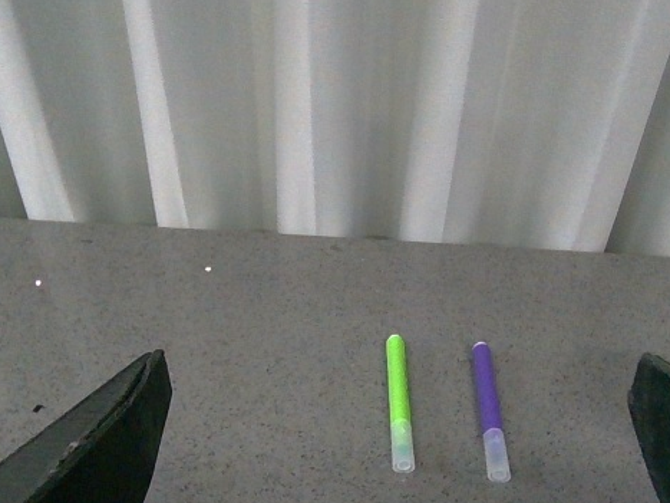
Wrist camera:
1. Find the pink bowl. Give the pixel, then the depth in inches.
I don't see a pink bowl.
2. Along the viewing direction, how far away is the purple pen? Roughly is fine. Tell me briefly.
The distance from the camera to the purple pen is 18 inches.
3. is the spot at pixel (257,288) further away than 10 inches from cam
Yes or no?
Yes.
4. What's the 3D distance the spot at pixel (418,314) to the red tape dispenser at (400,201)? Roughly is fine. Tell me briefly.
I can't spot any red tape dispenser.
